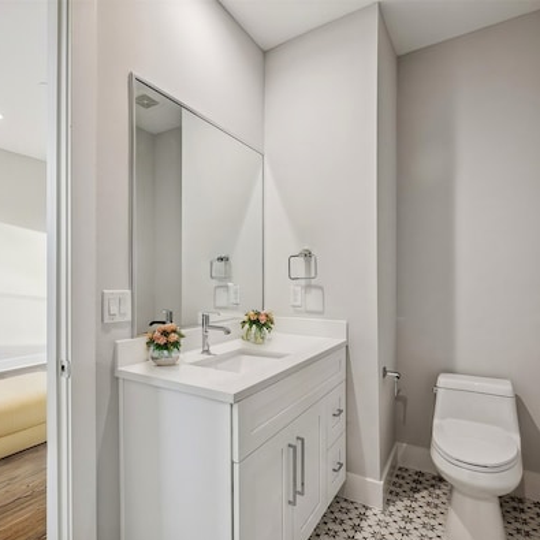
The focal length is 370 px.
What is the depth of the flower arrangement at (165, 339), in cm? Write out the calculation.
Edges: (146, 337), (184, 337)
Physical span ≈ 14.9 cm
Span in the image = 184 - 146 = 38 px
Distance = focal length * physical span / span in the image = 370 * 14.9 / 38 = 145.1 cm
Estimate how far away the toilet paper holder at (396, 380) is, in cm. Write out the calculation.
Edges: (382, 366), (400, 394)
Physical span ≈ 19.2 cm
Span in the image = sqrt((400 - 382)^2 + (394 - 366)^2) = 33 px
Distance = focal length * physical span / span in the image = 370 * 19.2 / 33 = 215.3 cm
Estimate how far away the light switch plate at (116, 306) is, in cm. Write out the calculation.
Edges: (116, 289), (116, 323)
Physical span ≈ 12.7 cm
Span in the image = 323 - 289 = 34 px
Distance = focal length * physical span / span in the image = 370 * 12.7 / 34 = 138.2 cm
